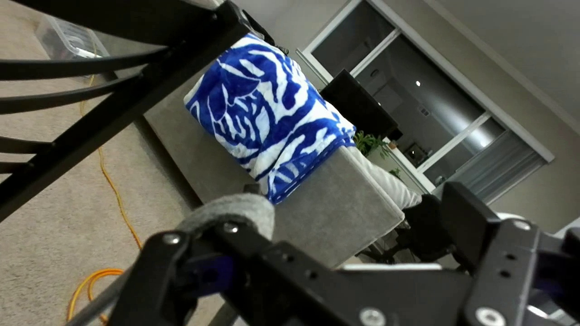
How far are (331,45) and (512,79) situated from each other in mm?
2221

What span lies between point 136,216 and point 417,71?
12.868 ft

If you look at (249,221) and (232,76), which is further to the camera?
(232,76)

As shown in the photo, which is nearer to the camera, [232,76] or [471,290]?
[471,290]

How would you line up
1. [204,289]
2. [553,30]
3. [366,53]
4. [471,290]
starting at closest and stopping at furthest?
1. [471,290]
2. [204,289]
3. [553,30]
4. [366,53]

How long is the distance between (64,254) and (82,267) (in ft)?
0.222

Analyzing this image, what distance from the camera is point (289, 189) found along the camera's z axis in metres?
1.233

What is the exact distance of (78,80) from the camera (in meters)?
1.671

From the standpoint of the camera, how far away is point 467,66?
13.003 ft

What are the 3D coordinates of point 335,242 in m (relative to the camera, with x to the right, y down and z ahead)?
(0.161, 0.290, 1.222)

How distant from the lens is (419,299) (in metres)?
0.085

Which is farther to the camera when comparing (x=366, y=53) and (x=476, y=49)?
(x=366, y=53)

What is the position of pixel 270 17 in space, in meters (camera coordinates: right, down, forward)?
(-0.292, -1.997, 4.536)

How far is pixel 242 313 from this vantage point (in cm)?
10.7

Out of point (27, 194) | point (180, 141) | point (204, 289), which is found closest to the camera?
point (204, 289)

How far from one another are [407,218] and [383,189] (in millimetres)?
2089

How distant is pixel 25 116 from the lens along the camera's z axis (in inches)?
50.62

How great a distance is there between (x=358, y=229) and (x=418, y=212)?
2069 mm

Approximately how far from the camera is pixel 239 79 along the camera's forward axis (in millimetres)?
1273

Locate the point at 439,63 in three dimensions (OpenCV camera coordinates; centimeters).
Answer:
(180.4, -122.9, 408.0)

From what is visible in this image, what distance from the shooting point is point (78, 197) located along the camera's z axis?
119.3cm

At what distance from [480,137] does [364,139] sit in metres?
1.420

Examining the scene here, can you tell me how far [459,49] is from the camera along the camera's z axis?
13.137 feet
